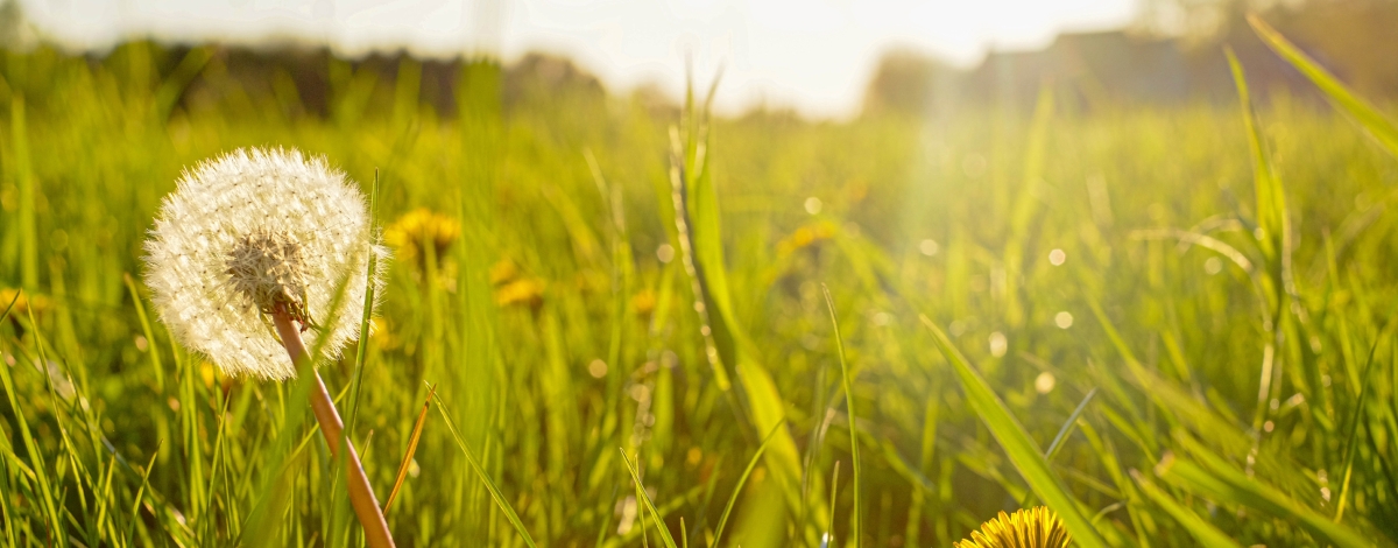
> Find the true width of the white dandelion puff seen at (260, 258). (in metres) Roughly is fine.
0.04m
> What's the range from the camera to the white dandelion puff seen at (260, 258) in metres? Roughly is fine.
0.17m
> In this image, which is closer: the grass blade seen at (410, 450) or the green leaf seen at (1263, 180)?
The grass blade
